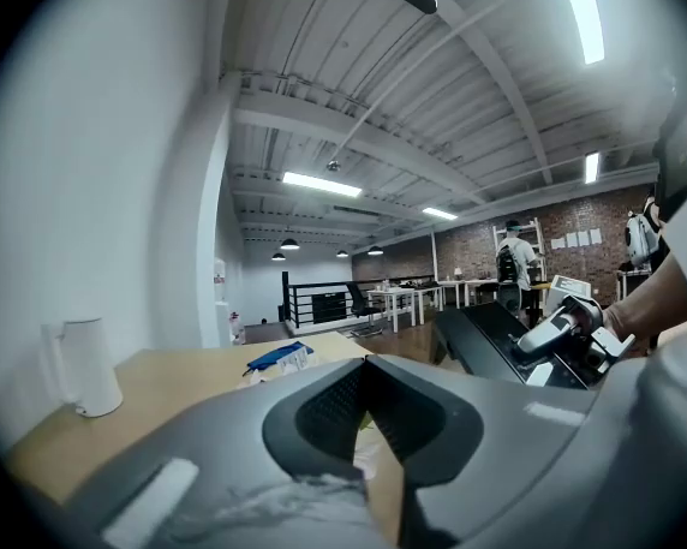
which farther the spot at pixel 418,197 vs the spot at pixel 400,244: The spot at pixel 400,244
which farther the spot at pixel 518,189 vs the spot at pixel 243,149: The spot at pixel 518,189
which farther the spot at pixel 323,179 vs the spot at pixel 489,261: The spot at pixel 489,261
